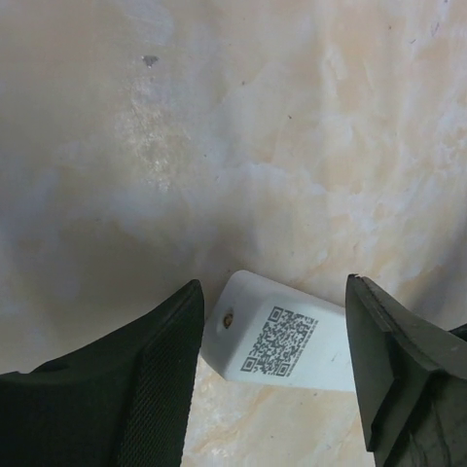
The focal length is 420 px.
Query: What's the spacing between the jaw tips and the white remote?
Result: 23 millimeters.
